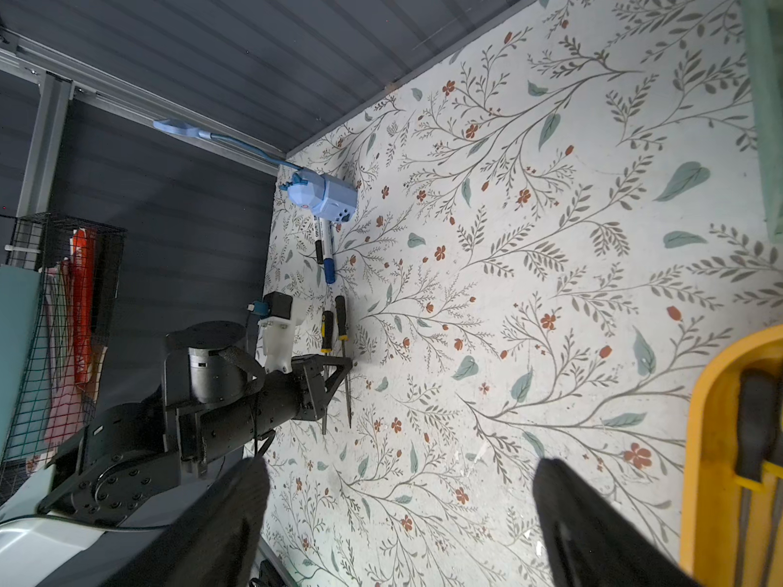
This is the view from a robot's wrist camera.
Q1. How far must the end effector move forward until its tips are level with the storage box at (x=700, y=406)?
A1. The storage box at (x=700, y=406): 62 mm.

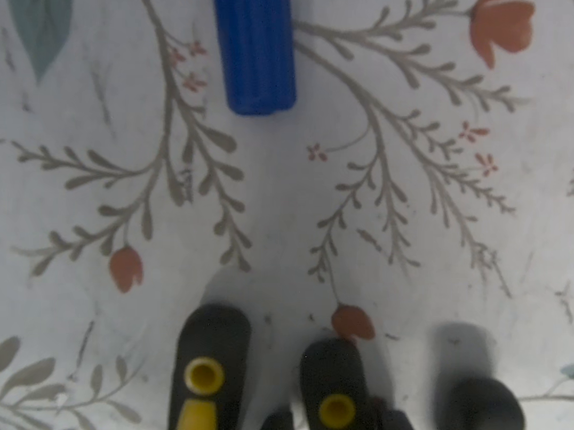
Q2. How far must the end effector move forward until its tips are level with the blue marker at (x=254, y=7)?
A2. The blue marker at (x=254, y=7): 12 mm.

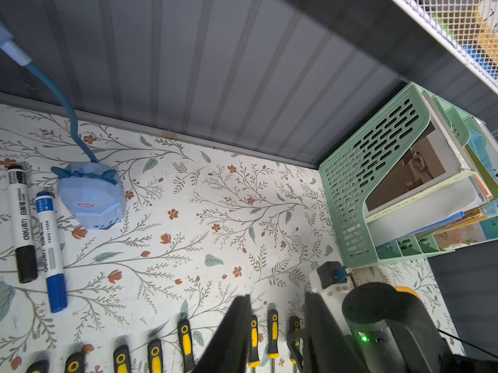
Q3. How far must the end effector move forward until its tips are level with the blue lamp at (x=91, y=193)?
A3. The blue lamp at (x=91, y=193): 140 mm.

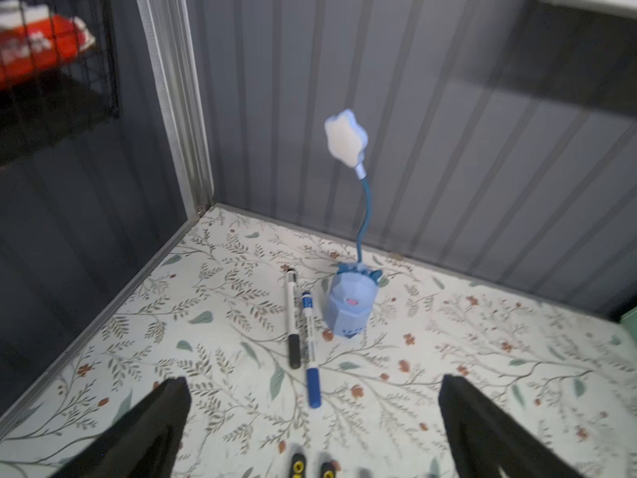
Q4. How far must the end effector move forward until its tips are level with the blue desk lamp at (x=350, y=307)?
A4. The blue desk lamp at (x=350, y=307): 193 mm.

